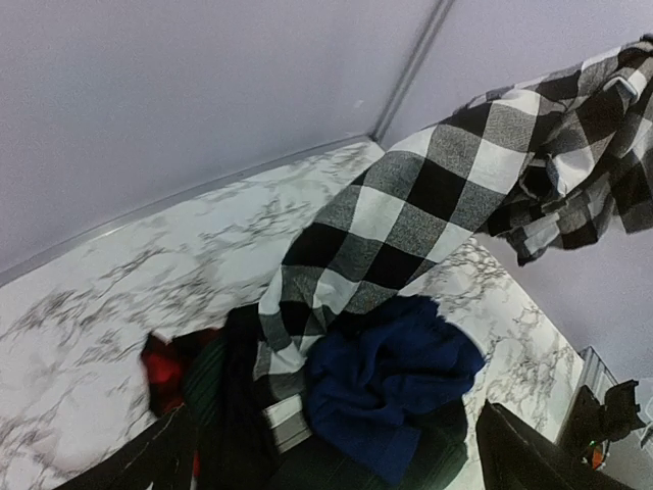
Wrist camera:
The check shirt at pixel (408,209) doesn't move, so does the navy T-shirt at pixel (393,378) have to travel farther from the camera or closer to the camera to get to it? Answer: closer
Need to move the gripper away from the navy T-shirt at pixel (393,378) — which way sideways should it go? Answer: left
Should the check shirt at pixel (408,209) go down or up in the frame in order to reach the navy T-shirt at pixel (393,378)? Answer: down
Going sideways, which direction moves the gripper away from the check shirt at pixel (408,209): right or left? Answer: left
